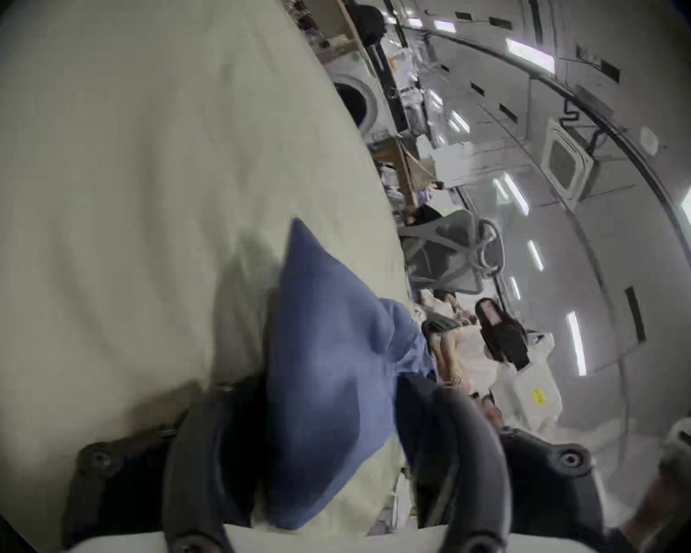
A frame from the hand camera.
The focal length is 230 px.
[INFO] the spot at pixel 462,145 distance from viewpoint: 5.76 m.
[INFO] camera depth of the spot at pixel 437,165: 5.90 m.
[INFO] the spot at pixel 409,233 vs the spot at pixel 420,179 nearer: The spot at pixel 409,233.
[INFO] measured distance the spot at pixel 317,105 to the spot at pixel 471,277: 1.25 m.
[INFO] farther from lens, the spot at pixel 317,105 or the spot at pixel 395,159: The spot at pixel 395,159.
